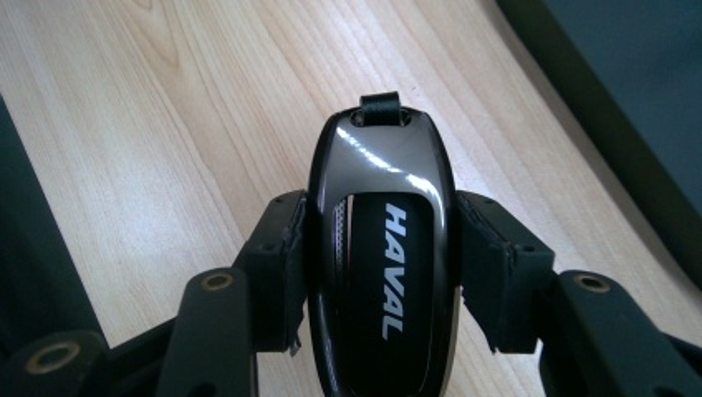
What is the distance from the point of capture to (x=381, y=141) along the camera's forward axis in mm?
89

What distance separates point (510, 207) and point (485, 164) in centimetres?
2.4

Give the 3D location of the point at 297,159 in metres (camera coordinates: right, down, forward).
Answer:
(-0.028, -0.020, 0.188)

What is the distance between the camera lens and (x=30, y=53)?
8.16 inches

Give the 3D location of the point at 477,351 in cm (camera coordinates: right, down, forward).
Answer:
(6.1, 7.4, 17.2)

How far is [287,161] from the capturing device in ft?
0.62

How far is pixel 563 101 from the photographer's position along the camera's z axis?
0.18 meters

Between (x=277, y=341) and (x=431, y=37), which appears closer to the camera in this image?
(x=277, y=341)

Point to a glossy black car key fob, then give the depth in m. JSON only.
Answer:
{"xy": [376, 162], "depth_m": 0.087}

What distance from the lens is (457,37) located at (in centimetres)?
18.7

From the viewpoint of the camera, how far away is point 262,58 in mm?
195

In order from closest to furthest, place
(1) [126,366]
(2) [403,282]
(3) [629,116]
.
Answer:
(1) [126,366]
(2) [403,282]
(3) [629,116]

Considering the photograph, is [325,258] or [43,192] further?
[43,192]

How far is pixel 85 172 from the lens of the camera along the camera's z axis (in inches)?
7.77

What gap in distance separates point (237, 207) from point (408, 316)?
5.08 inches

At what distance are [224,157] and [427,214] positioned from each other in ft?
0.46

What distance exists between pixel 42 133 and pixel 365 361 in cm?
22.6

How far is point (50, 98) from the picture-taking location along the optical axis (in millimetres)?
203
